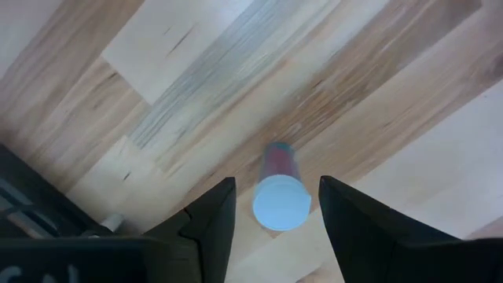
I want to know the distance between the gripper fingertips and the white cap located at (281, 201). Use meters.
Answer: ~0.009 meters
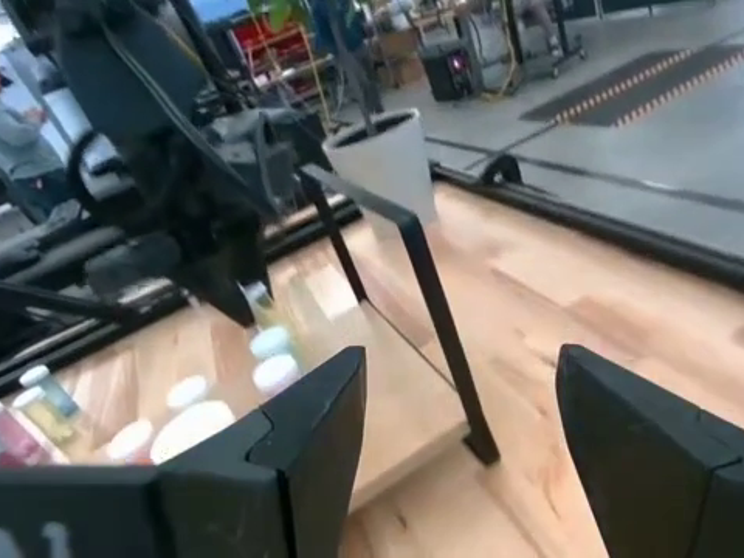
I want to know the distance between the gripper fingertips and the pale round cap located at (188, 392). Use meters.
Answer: ~0.258 meters
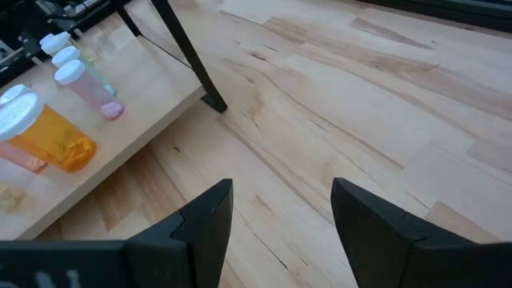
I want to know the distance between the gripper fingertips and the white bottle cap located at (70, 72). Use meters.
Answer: ~0.236 meters
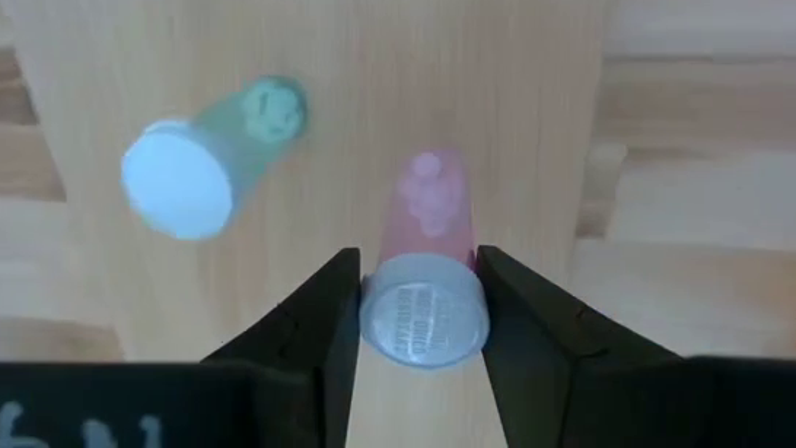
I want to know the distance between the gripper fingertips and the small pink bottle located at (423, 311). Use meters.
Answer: ~0.023 meters
